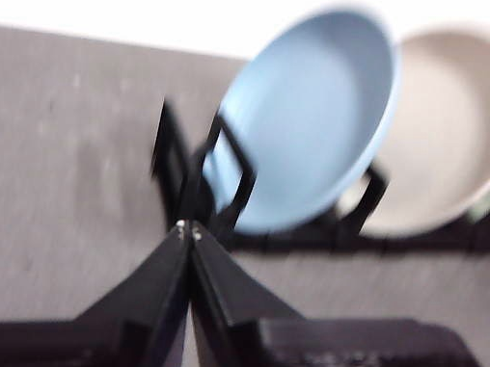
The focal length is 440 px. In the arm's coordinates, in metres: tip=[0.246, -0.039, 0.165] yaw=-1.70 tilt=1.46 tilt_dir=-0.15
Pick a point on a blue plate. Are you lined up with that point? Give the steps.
Blue plate: at (312, 117)
Where the gripper would land, going straight down: below the image
Offset right in the image ≈ 0.120 m
Offset up in the image ≈ 0.249 m
Image right, in the arm's axes = (cos(yaw), sin(yaw)) = (cos(-1.70), sin(-1.70)) = (-0.129, -0.992)
Image up, in the arm's axes = (-sin(yaw), cos(yaw)) = (0.992, -0.129)
Move = offset right × image right + offset up × image up = 0.120 × (-0.129, -0.992) + 0.249 × (0.992, -0.129) = (0.232, -0.151) m
Target = tip + move = (0.246, -0.039) + (0.232, -0.151) = (0.478, -0.190) m
Length of the move = √(0.232² + (-0.151)²) = 0.277 m
Lined up (within 0.02 m)? 0.277 ≥ 0.02, so no
